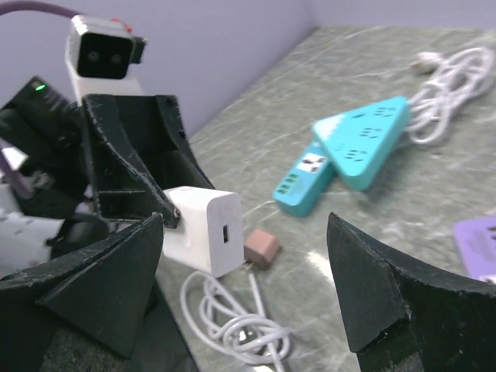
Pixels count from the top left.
Write the position of the plug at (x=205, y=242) relative to the camera as x, y, z, in mm, using the axes x right, y down, z forward.

-31, 37, 194

